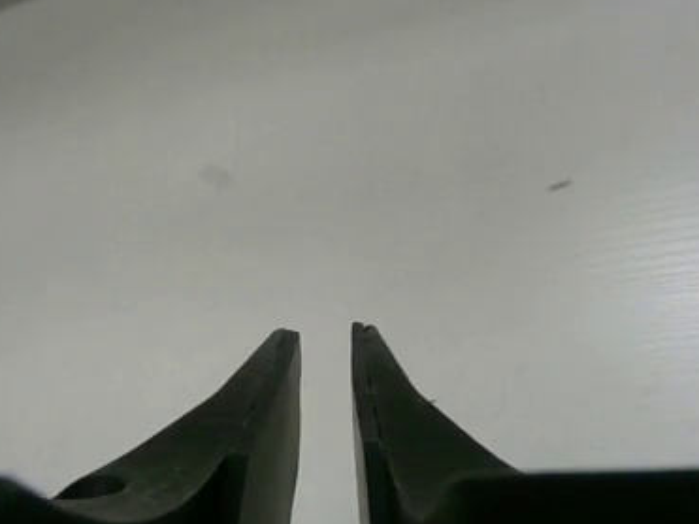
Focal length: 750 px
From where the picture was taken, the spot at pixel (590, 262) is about 31 cm away.
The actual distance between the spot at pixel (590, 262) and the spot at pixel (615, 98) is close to 7 cm.
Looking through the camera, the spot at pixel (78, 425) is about 41 cm away.
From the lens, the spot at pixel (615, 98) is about 32 cm away.
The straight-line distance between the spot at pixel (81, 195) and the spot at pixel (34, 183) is 5 cm.
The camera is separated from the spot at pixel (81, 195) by 45 cm.
